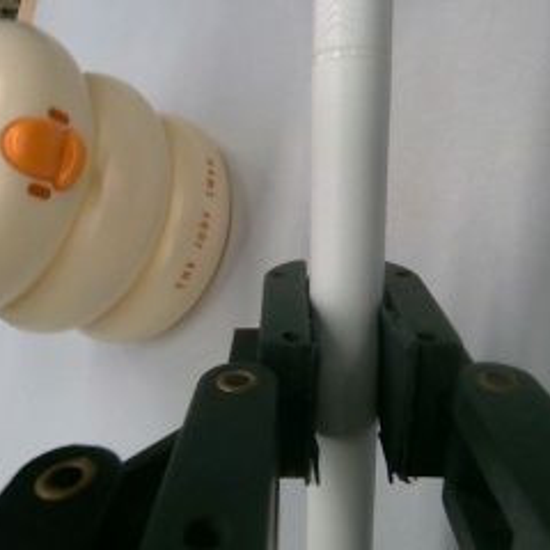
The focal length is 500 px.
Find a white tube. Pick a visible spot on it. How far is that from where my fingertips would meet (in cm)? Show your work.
Where the fingertips would meet: pixel (327, 308), depth ~ 11.4 cm
White tube: pixel (349, 150), depth ~ 7.8 cm
Ahead = object depth - fingertip depth = 7.8 - 11.4 = -3.6 cm
Right of the fingertips ~ 0.1 cm
Down from the fingertips ~ -2.7 cm
Total distance = sqrt(ahead**2 + right**2 + down**2) = sqrt((-3.6)**2 + 0.1**2 + (-2.7)**2) = 4.5 cm
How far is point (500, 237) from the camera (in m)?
0.144
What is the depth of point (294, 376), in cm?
7.6
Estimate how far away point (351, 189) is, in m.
0.078
